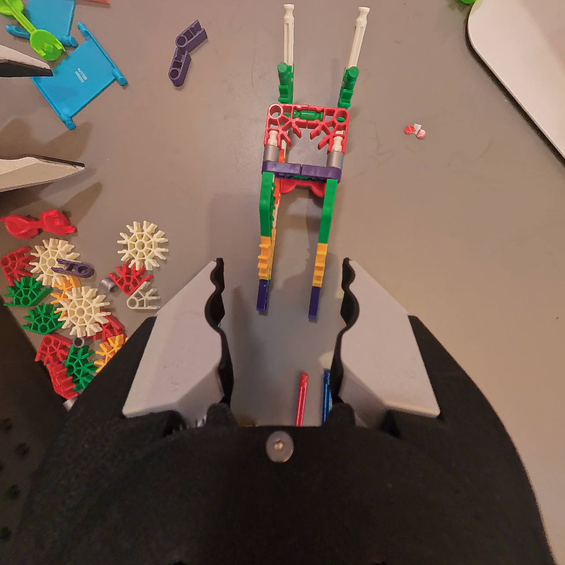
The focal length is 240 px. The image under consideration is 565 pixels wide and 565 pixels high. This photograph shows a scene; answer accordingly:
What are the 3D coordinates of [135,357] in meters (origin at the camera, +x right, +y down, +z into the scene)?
(-0.045, 0.023, 0.072)

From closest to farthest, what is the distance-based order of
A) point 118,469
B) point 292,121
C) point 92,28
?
1. point 118,469
2. point 292,121
3. point 92,28

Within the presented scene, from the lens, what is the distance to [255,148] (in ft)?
0.589

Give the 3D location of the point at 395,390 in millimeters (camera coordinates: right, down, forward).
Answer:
(31, 29, 65)

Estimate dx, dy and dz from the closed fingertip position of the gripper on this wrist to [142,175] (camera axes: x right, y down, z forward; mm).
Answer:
(-110, -69, 33)

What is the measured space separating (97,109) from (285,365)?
0.248 m

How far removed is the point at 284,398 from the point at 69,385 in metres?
0.162

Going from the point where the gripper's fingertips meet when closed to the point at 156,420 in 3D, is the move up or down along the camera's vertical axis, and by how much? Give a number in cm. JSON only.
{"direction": "down", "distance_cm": 4.8}

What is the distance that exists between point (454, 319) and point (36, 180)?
0.304 meters

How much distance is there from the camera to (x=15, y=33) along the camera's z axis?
7.28 inches

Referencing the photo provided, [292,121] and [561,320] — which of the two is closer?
[292,121]

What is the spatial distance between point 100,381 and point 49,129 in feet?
0.778

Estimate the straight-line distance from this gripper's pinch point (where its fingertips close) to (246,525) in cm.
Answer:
12.6

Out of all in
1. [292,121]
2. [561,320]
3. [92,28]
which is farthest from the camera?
[92,28]

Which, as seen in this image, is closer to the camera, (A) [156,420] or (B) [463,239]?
(A) [156,420]

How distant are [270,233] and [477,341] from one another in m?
0.165

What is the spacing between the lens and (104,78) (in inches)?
7.26

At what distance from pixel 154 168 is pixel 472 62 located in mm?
243

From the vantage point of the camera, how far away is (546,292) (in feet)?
0.543

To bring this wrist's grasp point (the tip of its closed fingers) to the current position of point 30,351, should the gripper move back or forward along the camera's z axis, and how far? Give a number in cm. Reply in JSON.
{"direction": "forward", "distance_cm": 3.6}

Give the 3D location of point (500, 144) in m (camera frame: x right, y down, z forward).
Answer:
(0.153, -0.097, 0.167)

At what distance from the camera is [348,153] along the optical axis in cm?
17.5

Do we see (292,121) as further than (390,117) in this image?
No

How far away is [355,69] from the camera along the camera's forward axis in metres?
0.136

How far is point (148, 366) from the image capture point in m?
0.070

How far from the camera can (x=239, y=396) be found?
182mm

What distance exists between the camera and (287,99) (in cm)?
15.2
